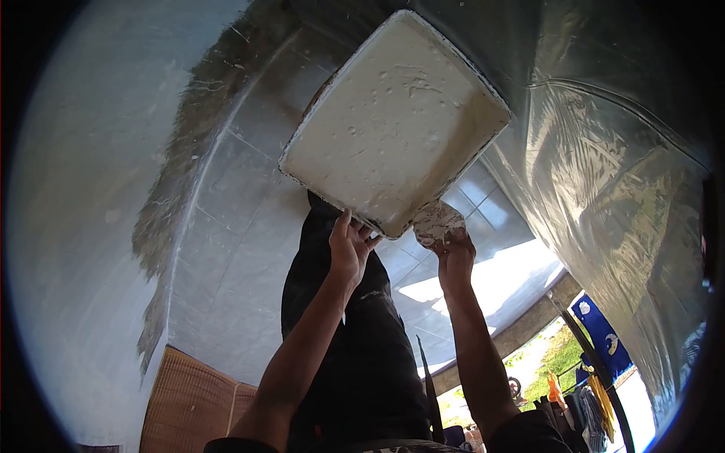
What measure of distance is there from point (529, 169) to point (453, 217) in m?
0.30

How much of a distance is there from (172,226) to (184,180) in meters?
0.27

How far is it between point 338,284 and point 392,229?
0.593 ft

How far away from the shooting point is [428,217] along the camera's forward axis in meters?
0.43

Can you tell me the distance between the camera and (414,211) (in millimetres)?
454

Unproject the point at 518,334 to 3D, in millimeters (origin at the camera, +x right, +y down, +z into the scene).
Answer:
(1370, 902, 1549)

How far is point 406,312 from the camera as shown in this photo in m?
1.40

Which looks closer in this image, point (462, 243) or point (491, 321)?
point (462, 243)

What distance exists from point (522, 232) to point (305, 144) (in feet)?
4.27

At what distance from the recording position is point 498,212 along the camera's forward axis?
1.07 meters

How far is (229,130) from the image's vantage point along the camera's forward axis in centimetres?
75.7

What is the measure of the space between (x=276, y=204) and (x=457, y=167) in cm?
77.7

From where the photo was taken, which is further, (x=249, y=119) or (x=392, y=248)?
(x=392, y=248)

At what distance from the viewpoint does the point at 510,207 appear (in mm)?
1050

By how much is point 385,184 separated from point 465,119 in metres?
0.21

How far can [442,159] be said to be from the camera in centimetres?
41.0

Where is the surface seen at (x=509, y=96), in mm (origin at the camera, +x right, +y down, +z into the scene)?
(250, -231, 285)

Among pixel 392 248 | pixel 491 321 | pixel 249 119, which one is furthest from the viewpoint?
pixel 491 321

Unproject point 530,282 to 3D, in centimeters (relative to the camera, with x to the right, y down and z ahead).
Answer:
(135.7, 40.8, 147.7)

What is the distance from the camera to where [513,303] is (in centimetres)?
150.9

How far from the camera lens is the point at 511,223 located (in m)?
1.10

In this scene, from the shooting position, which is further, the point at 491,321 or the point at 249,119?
the point at 491,321

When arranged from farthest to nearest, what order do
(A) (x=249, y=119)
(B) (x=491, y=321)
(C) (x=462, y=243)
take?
(B) (x=491, y=321)
(A) (x=249, y=119)
(C) (x=462, y=243)
